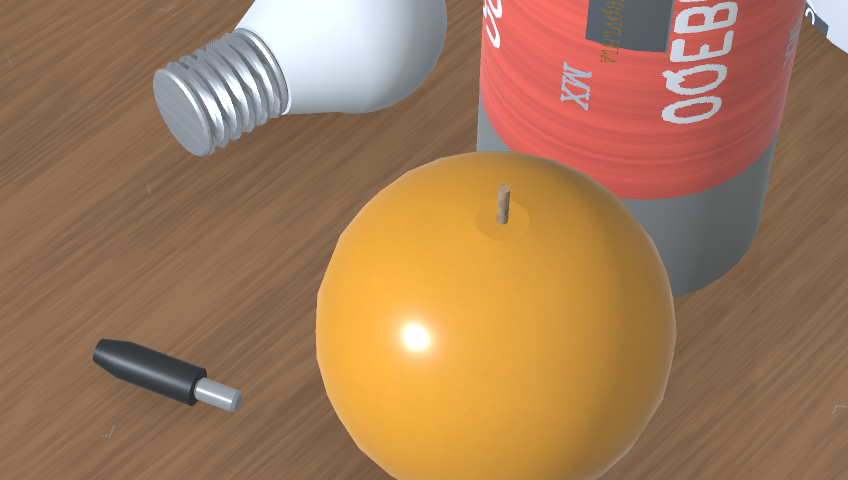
* **distance the surface at x=463, y=149 to the bulb at x=300, y=66 (cm):** 5
* **the surface at x=813, y=371 distance from viewpoint (cm):** 53
* **the surface at x=345, y=94 vs the surface at x=719, y=49 depth delta (cm):** 8
